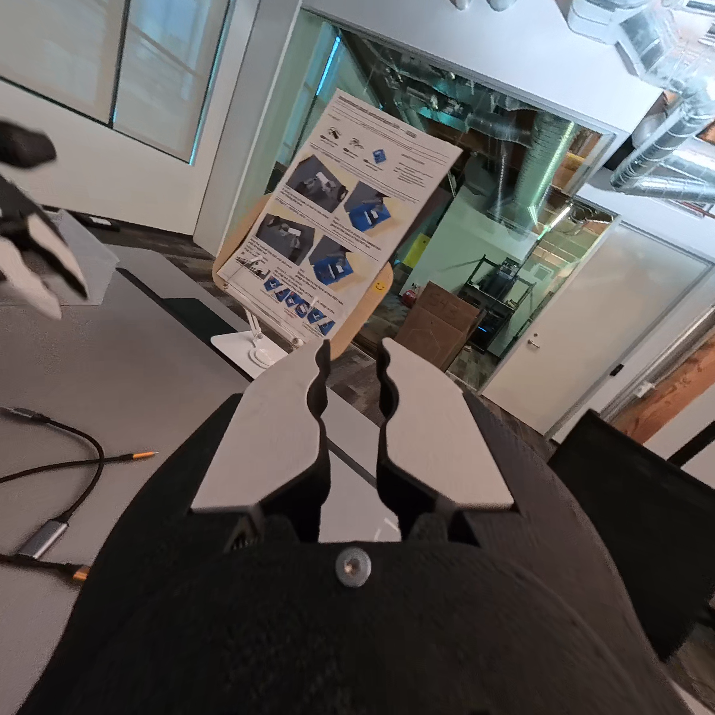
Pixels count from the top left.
Which is the more faraway one, the surface at (34, 245) or the surface at (400, 238)? the surface at (400, 238)
What distance is the surface at (279, 364) from the camera at, in cm? roughly 10.9 centimetres
What's the distance from my viewpoint to the surface at (327, 474), in cm? roughly 7.5 centimetres
How far does the camera sit from the surface at (517, 305), in cm? roughly 493.7 centimetres
please estimate depth for the surface at (239, 13)
Answer in cm. roughly 260.9 centimetres
Give the depth of the surface at (37, 612) relative to the camera. Answer in cm. roughly 24.0 centimetres
